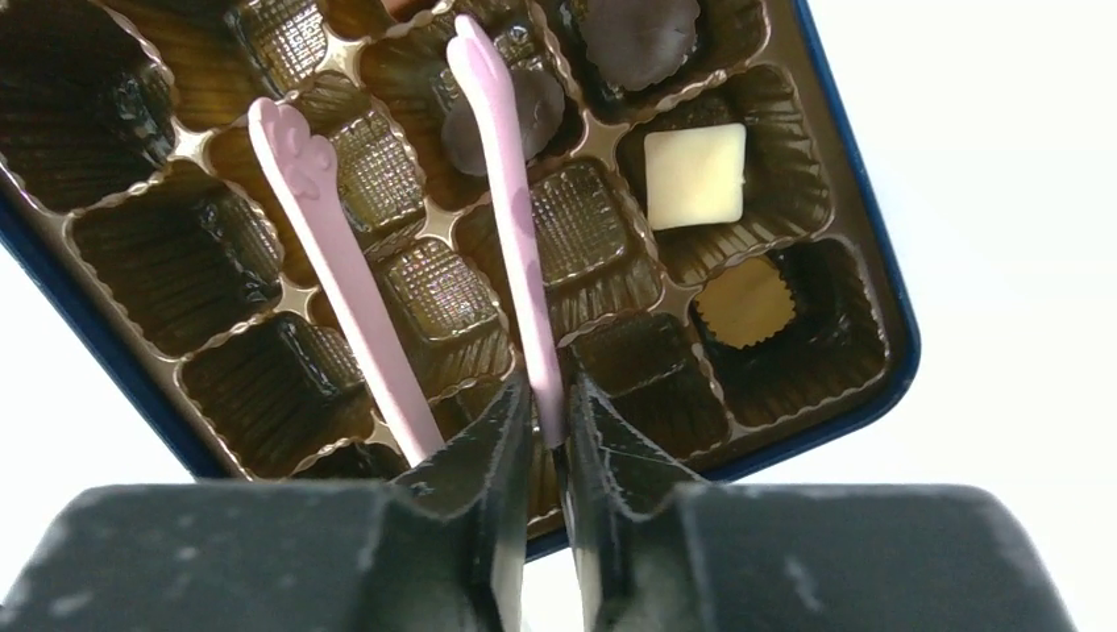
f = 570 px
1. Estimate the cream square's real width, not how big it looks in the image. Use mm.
27 mm
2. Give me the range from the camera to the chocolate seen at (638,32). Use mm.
141 mm
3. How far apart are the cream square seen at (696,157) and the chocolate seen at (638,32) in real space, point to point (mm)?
36 mm
